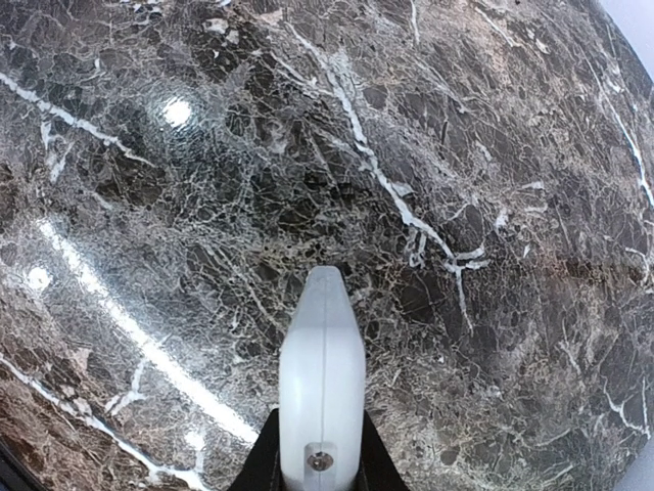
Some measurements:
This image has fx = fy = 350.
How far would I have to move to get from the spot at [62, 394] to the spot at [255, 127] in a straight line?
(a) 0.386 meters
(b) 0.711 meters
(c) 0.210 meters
c
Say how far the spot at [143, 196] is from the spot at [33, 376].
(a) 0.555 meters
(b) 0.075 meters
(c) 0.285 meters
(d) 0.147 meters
d
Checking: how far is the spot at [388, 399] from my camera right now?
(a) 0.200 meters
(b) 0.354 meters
a
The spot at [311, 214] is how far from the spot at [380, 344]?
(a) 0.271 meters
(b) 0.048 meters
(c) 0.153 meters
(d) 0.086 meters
d
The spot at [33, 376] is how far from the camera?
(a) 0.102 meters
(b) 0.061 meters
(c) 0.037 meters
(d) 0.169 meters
d
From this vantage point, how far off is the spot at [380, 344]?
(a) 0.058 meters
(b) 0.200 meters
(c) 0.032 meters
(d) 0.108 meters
b
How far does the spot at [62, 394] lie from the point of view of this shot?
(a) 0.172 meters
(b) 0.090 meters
a
